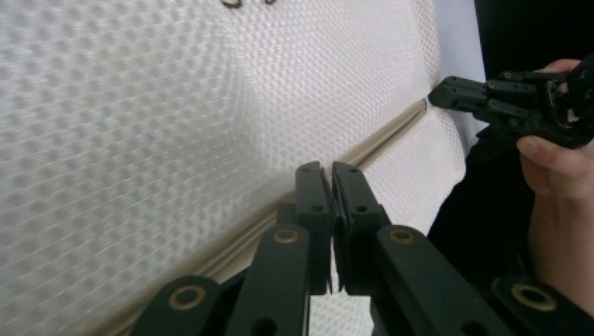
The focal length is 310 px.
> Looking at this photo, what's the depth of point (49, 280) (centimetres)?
8.1 centimetres.
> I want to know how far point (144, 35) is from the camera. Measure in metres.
0.098 metres.
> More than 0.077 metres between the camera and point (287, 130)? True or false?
True.
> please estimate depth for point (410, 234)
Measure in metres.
0.072 metres.
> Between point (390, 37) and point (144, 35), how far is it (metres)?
0.173 metres.
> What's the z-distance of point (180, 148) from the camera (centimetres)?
10.7 centimetres.
